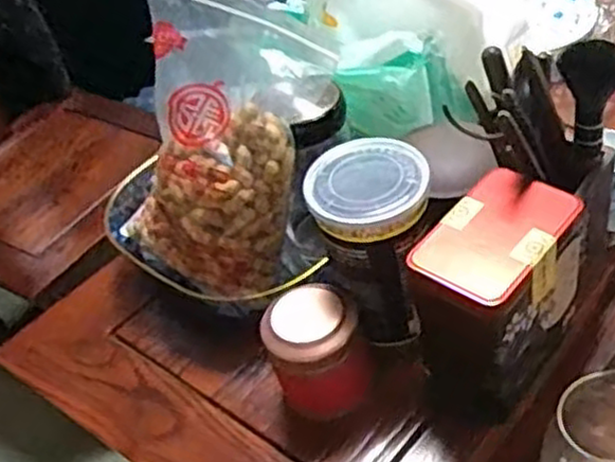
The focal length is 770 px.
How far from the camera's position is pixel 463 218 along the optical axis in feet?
1.70

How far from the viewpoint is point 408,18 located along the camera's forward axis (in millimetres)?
673

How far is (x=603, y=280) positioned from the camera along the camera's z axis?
2.073ft

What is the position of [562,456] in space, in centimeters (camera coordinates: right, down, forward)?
(19.0, 16.8, 54.1)

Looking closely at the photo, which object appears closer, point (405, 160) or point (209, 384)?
point (405, 160)

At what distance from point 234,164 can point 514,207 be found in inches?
8.55

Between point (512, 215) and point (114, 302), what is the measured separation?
37.9cm

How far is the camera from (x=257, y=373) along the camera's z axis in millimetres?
633

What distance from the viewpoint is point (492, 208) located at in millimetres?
522

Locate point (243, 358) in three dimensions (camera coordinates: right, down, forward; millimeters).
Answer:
(-50, 106, 649)

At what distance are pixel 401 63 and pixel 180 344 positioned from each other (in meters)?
0.31

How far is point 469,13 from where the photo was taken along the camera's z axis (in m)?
0.65

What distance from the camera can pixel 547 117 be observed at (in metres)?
0.55

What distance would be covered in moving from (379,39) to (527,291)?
0.965 ft

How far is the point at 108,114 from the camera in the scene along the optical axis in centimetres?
157.8

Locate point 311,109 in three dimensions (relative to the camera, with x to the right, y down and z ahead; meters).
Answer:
(0.007, -0.101, 0.661)

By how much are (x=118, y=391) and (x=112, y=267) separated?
0.459 ft

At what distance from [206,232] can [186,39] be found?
0.16 metres

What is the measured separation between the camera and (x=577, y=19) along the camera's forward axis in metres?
0.89
